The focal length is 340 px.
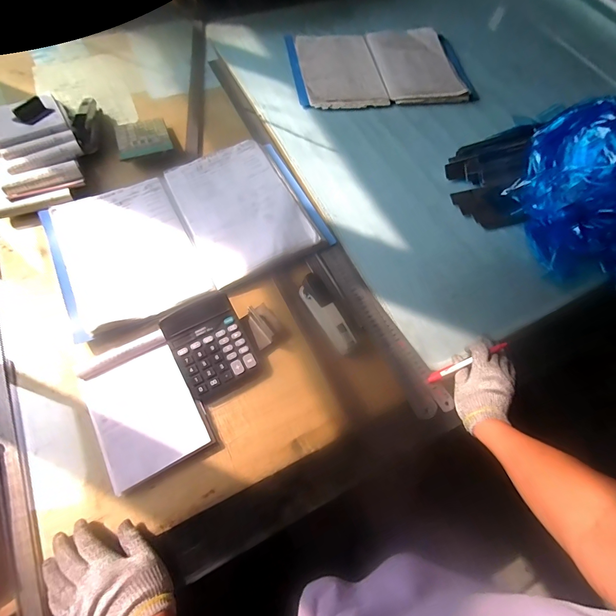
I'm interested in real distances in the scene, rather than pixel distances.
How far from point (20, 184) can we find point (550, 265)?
1.062 meters

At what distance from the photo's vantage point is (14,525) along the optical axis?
0.476 meters

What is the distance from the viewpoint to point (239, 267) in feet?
2.110

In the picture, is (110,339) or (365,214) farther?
(365,214)

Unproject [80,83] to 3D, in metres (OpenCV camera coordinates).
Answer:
(-0.606, -0.596, 0.916)

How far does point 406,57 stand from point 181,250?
34.78 inches

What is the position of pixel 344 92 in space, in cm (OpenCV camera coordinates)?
(10.0, -58.7, 93.7)

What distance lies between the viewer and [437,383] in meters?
0.585

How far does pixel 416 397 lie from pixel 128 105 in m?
0.987

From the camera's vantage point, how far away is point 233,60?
3.227ft

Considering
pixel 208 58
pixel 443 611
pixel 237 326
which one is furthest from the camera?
pixel 208 58

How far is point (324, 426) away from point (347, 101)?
0.833m

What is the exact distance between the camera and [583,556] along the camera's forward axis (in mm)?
310

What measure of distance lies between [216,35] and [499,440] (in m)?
1.291

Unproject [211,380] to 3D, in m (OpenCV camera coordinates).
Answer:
(-0.154, 0.116, 0.549)

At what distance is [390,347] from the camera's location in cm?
57.7

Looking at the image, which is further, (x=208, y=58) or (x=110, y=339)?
(x=208, y=58)

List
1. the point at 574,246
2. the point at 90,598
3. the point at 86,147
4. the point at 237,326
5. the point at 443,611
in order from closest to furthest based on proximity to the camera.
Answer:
the point at 443,611
the point at 90,598
the point at 237,326
the point at 574,246
the point at 86,147

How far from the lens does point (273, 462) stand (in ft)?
1.725

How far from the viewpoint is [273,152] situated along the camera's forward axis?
0.785m

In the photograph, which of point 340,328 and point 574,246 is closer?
point 340,328

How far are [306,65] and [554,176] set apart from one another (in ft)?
2.334

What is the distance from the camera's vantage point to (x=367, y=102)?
92.0cm
